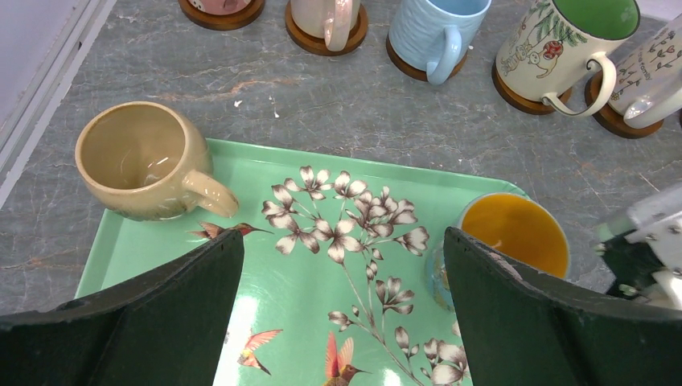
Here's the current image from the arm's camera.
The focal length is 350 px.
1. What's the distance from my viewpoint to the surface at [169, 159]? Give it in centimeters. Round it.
34 cm.
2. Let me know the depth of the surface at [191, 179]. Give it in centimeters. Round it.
29 cm.
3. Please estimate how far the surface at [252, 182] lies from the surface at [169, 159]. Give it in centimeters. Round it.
8 cm.
